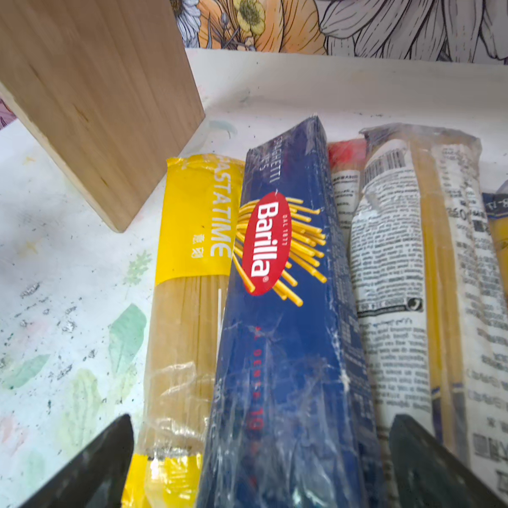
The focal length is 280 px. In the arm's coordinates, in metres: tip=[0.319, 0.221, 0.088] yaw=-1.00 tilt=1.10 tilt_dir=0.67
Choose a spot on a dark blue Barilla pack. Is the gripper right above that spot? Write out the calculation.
Dark blue Barilla pack: at (291, 447)
Where the gripper would land: (266, 437)
Offset right in the image ≈ 0.009 m
Offset up in the image ≈ -0.004 m
Image right, in the arm's axes = (cos(yaw), sin(yaw)) = (cos(-1.00), sin(-1.00)) = (0.540, -0.841)
Image up, in the arm's axes = (-sin(yaw), cos(yaw)) = (0.841, 0.540)
Move = offset right × image right + offset up × image up = 0.009 × (0.540, -0.841) + (-0.004) × (0.841, 0.540) = (0.001, -0.010) m
New position = tip + move = (0.319, 0.221) + (0.001, -0.010) = (0.320, 0.211) m
Distance to move = √(0.001² + (-0.010)²) = 0.010 m
Lined up (within 0.02 m)? 0.010 < 0.02, so yes
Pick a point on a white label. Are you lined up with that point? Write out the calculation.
White label: at (387, 260)
Where the gripper would land: (266, 437)
Offset right in the image ≈ 0.064 m
Offset up in the image ≈ 0.075 m
Image right, in the arm's axes = (cos(yaw), sin(yaw)) = (cos(-1.00), sin(-1.00)) = (0.540, -0.841)
Image up, in the arm's axes = (-sin(yaw), cos(yaw)) = (0.841, 0.540)
Move = offset right × image right + offset up × image up = 0.064 × (0.540, -0.841) + 0.075 × (0.841, 0.540) = (0.098, -0.013) m
New position = tip + move = (0.319, 0.221) + (0.098, -0.013) = (0.417, 0.208) m
Distance to move = √(0.098² + (-0.013)²) = 0.099 m
Lined up (within 0.02 m)? 0.099 ≥ 0.02, so no
